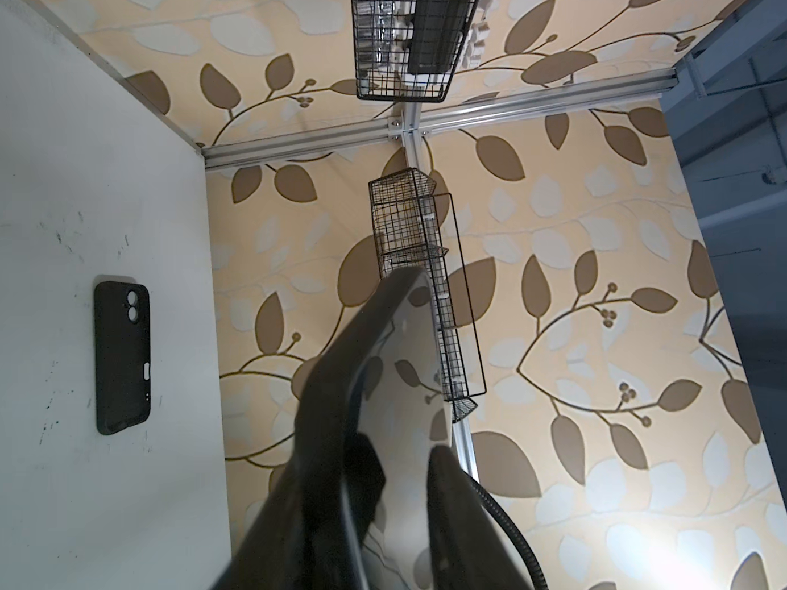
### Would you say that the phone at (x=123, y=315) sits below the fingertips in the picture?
No.

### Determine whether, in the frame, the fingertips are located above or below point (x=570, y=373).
In the frame, the fingertips are below point (x=570, y=373).

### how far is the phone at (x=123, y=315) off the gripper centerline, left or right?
Roughly 11.2 inches to the left.

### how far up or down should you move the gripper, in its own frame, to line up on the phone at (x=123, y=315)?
Shift 6.7 inches down.

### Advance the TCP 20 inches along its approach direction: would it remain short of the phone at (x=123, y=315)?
No.

